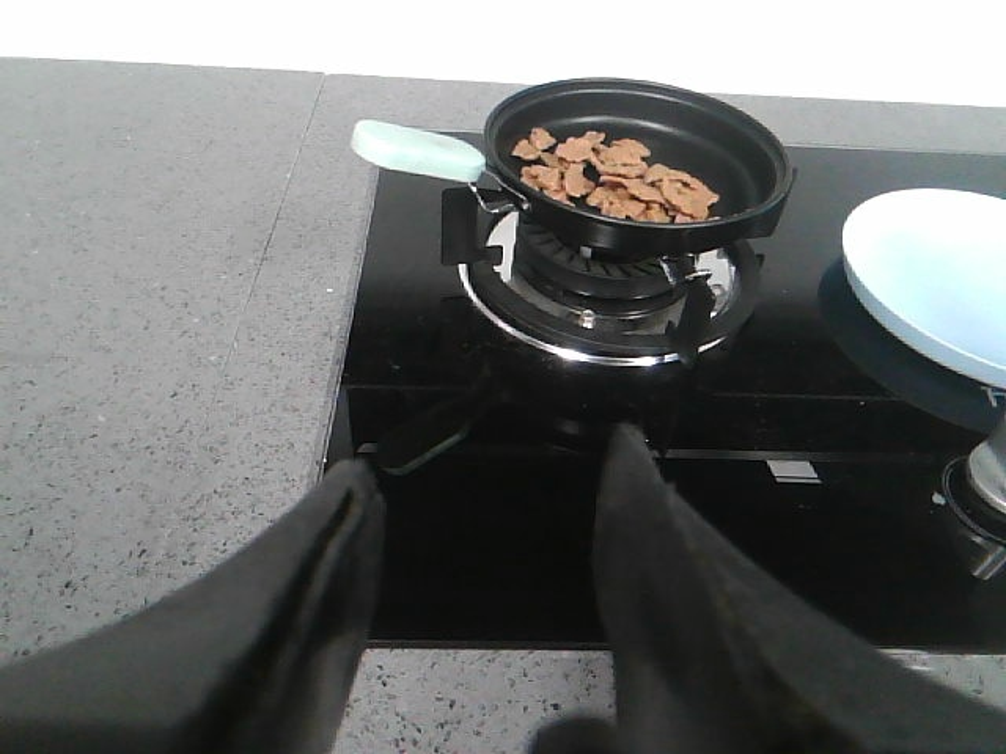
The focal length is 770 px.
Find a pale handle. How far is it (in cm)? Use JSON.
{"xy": [396, 148], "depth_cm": 34.0}
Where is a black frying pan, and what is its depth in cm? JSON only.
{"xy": [693, 132], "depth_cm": 46.4}
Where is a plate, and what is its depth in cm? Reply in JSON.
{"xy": [923, 250], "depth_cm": 51.3}
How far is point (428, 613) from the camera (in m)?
0.31
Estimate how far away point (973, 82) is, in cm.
69.5
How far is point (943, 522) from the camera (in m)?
0.35
